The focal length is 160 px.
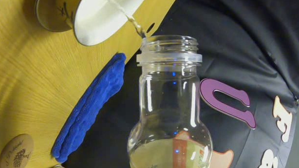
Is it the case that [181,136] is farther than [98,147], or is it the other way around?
[98,147]

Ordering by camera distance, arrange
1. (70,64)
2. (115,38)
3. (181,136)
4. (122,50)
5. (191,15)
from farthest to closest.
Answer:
(191,15)
(122,50)
(115,38)
(70,64)
(181,136)

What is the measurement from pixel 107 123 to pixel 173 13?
70.4cm

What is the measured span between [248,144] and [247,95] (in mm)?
311

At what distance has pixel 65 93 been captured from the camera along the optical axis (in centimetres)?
28.8

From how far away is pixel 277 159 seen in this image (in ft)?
2.073

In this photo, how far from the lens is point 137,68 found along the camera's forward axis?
26.76 inches

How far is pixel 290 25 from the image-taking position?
447 millimetres

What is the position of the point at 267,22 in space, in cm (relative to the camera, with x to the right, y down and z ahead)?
(55.9, -39.0, 55.6)

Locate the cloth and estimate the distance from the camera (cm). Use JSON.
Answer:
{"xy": [87, 108], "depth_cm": 39.3}

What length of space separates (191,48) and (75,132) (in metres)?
0.388

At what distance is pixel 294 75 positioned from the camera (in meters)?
0.760

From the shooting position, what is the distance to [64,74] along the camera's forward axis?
0.239 m

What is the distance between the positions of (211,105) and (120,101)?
402 millimetres

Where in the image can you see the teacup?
(114, 1)

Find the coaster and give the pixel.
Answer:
(15, 162)

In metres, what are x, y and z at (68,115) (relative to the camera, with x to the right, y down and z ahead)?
(-0.214, 0.083, 0.361)

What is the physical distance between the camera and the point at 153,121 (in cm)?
9.1

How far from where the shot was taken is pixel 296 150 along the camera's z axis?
814 millimetres

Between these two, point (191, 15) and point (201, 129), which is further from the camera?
point (191, 15)

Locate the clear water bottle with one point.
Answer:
(170, 123)
